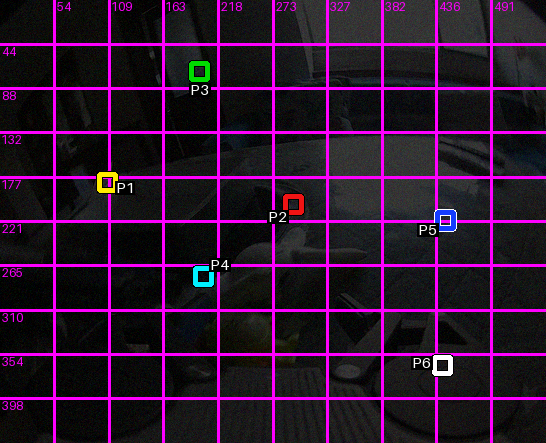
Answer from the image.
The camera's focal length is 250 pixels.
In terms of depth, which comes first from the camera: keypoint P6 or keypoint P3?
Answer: Keypoint P6
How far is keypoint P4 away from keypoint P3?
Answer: 252.0 cm
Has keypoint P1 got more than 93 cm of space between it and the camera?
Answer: No
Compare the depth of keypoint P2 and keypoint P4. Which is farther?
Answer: Keypoint P2
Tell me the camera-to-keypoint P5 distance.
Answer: 26.7 cm
